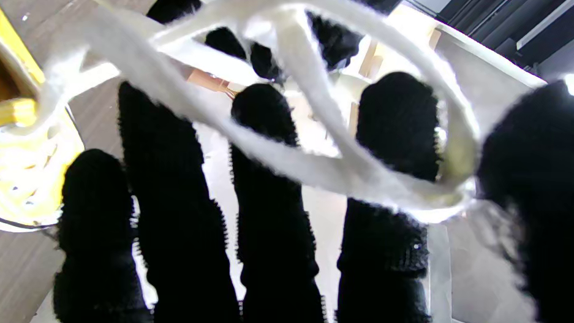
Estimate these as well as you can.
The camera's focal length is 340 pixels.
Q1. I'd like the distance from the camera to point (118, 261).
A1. 9 cm

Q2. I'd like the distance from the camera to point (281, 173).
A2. 9 cm

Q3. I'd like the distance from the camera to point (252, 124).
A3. 8 cm

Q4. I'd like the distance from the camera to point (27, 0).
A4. 18 cm

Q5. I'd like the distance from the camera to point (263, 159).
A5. 8 cm

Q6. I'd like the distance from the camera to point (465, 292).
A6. 63 cm

